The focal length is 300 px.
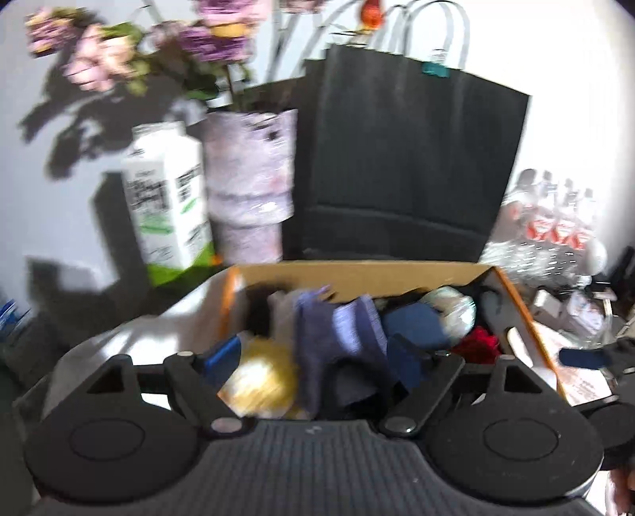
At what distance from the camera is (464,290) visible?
333 mm

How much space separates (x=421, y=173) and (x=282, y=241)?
212 millimetres

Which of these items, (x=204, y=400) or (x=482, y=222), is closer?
(x=204, y=400)

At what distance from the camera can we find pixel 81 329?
81.4 centimetres

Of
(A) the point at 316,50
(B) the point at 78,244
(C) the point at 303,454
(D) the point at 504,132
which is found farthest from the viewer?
(B) the point at 78,244

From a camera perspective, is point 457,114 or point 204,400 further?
point 457,114

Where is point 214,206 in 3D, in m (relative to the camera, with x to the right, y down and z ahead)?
(-0.128, -0.076, 0.360)

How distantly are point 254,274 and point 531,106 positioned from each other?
0.472 metres

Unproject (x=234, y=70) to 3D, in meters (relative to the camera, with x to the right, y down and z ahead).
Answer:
(-0.084, -0.203, 0.253)

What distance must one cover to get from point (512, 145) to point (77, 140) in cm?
73.9

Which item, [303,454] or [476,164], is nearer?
[303,454]

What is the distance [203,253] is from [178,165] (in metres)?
0.134

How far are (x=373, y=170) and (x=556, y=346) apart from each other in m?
0.336

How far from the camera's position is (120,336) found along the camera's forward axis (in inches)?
9.63

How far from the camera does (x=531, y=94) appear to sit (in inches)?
12.04

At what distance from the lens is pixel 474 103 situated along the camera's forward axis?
0.861 ft

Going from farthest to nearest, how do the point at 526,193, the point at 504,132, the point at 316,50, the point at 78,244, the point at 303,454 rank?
the point at 78,244 → the point at 526,193 → the point at 316,50 → the point at 504,132 → the point at 303,454

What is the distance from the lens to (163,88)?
0.369 meters

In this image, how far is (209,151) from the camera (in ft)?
1.060

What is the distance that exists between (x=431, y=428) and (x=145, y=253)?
39.2 centimetres

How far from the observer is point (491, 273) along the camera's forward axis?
327mm

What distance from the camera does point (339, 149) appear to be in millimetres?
315

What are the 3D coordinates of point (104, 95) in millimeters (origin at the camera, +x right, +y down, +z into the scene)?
(-380, -307, 369)
